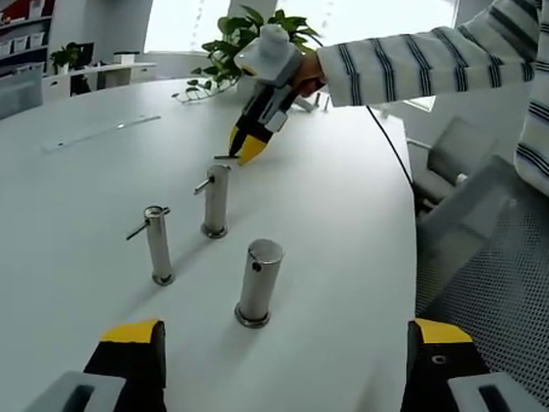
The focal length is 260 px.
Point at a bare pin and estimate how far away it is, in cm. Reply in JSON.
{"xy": [259, 282], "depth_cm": 14.2}
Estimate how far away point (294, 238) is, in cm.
25.9
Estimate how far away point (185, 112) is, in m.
0.582
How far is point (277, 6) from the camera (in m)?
2.032
